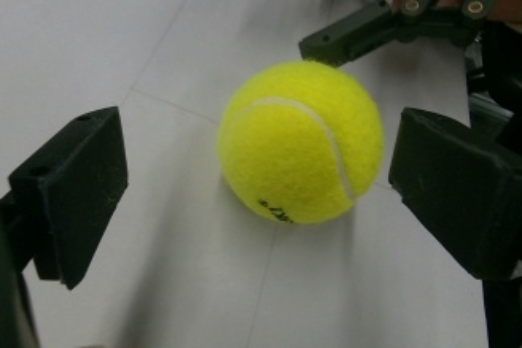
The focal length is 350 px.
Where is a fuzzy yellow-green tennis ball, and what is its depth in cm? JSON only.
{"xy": [299, 146], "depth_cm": 11.5}
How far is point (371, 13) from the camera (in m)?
0.150
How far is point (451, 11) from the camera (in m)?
0.148
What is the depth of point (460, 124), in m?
0.091
